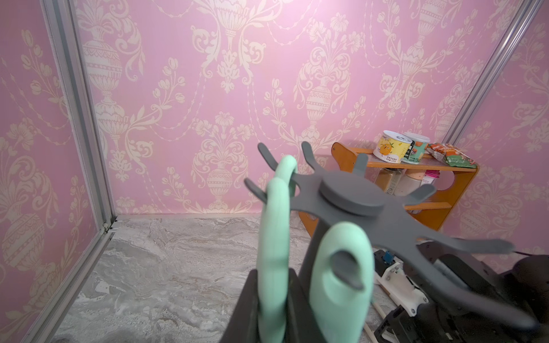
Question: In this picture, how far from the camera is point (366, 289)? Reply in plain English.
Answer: The z-distance from the camera to point (366, 289) is 2.8 inches.

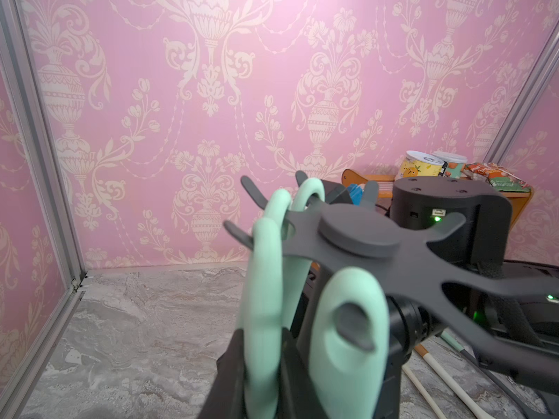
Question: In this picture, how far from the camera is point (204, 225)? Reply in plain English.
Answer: The z-distance from the camera to point (204, 225) is 24.5 inches.

